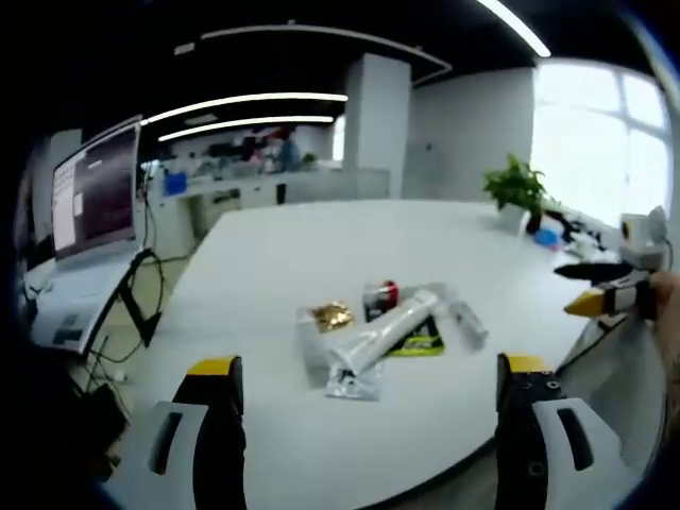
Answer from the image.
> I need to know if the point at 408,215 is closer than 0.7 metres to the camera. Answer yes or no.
No.
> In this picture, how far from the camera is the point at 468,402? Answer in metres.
0.215 metres or so.
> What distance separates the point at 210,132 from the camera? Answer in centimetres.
I'd estimate 374.4 centimetres.
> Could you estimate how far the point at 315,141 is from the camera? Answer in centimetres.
498.8 centimetres, roughly.
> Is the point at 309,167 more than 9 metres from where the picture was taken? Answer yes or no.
No.
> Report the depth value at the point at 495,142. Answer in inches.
Depth: 78.8 inches.
